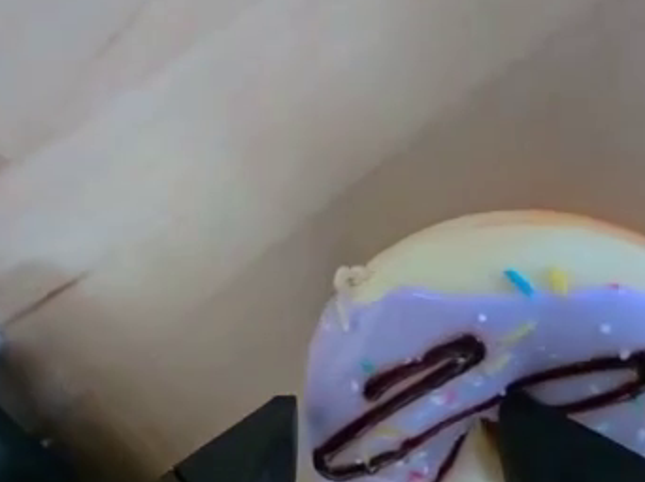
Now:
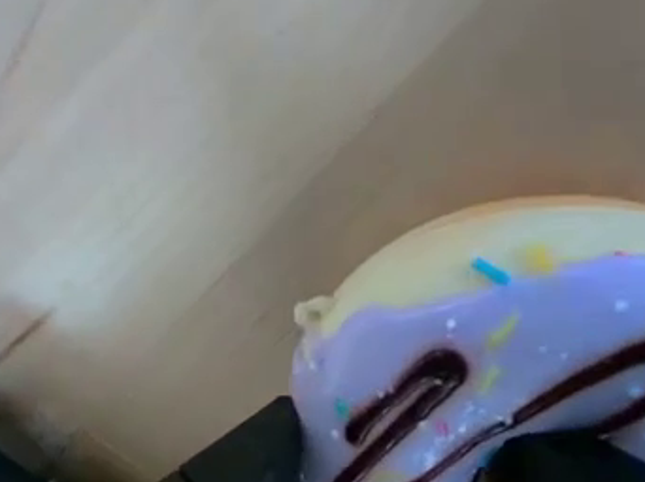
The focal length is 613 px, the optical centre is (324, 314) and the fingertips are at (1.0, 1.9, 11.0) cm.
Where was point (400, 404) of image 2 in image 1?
[420, 372]
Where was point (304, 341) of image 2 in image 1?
[335, 303]
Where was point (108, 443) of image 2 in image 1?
[113, 409]
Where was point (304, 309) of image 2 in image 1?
[344, 275]
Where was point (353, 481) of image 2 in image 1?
[359, 431]
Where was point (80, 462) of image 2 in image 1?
[80, 424]
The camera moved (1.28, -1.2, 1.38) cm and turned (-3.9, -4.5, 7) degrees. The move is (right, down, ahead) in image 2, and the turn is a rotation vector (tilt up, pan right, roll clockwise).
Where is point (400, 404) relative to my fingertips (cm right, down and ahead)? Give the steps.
Same point in image 1: (420, 372)
Lens distortion: small
With the camera's turn undone = (420, 372) rotated by (3.9, 4.5, -7) degrees = (473, 316)
Parallax in y = 316 - 404 = -88 px
Pixels from centre = 316 - 314 = 2 px
Depth = (focal length × move down - pixels from centre × move ahead) / parallax = (613 × (-1.2) - 2 × 1.38) / (-88) = (-735.6 - 2.76) / (-88) = -738.36 / (-88) = 8.4 cm
Right of the camera = (x - centre x) × depth / focal length = (400 - 324) × 8.4 / 613 = 1.0 cm
Down from the camera = (y - centre y) × depth / focal length = (404 - 314) × 8.4 / 613 = 1.2 cm
Offset = (right, down, depth) - fingertips = (1.0, 1.2, 8.4) - (1.0, 1.9, 11.0) = (0.0, -0.7, -2.6) cm
Between the fingers? maybe
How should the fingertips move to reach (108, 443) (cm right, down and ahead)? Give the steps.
Same point in image 1: (113, 409)
Lens distortion: small
With the camera's turn undone = (113, 409) rotated by (3.9, 4.5, -7) degrees = (177, 386)
Parallax in x = 177 - 108 = 69 px
Pixels from centre = 177 - 324 = -147 px
Depth = (focal length × move right - pixels from centre × move ahead) / parallax = (613 × 1.28 - (-147) × 1.38) / 69 = (784.64 - (-202.86)) / 69 = 987.5 / 69 = 14.3 cm
Right of the camera = (x - centre x) × depth / focal length = (108 - 324) × 14.3 / 613 = -5.0 cm
Down from the camera = (y - centre y) × depth / focal length = (443 - 314) × 14.3 / 613 = 3.0 cm
Offset = (right, down, depth) - fingertips = (-5.0, 3.0, 14.3) - (1.0, 1.9, 11.0) = (-6.0, 1.1, 3.3) cm
Between the fingers? no
